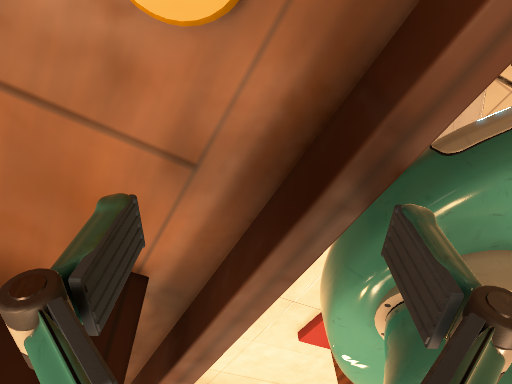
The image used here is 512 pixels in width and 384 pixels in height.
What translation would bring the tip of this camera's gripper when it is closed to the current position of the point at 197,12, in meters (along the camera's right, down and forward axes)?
(-0.023, -0.072, -0.022)

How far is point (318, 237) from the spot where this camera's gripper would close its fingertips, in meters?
0.027

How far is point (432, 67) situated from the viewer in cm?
10.5

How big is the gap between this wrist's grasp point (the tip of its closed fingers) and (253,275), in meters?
0.038

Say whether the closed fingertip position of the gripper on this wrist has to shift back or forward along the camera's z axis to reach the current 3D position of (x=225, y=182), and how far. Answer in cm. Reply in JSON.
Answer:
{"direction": "forward", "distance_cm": 4.1}

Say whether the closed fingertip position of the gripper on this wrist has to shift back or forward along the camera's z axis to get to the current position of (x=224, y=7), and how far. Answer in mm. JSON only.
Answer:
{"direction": "back", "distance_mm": 22}

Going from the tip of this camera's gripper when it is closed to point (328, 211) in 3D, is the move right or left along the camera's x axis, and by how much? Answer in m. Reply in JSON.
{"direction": "right", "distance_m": 0.026}

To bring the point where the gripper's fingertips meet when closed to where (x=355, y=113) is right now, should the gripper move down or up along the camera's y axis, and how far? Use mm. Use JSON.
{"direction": "up", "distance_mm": 43}

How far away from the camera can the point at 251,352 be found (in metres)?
1.959

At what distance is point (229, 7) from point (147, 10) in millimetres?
27

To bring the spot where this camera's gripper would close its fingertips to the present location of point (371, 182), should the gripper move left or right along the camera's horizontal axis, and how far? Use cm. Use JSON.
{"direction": "right", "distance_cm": 4.0}

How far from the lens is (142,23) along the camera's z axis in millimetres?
129

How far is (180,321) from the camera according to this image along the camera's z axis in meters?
0.236

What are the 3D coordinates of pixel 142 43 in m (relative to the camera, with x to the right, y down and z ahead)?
(-0.044, -0.058, 0.134)

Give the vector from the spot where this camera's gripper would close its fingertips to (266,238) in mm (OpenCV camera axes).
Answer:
(2, 9, 27)

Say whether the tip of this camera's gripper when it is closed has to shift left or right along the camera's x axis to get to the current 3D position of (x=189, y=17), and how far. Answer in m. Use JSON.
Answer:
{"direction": "left", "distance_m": 0.025}

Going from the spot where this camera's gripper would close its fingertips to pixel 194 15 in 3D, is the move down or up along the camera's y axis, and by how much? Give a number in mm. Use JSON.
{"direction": "up", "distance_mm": 71}

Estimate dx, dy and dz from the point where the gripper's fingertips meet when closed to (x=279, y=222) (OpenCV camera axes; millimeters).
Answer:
(7, 1, 21)
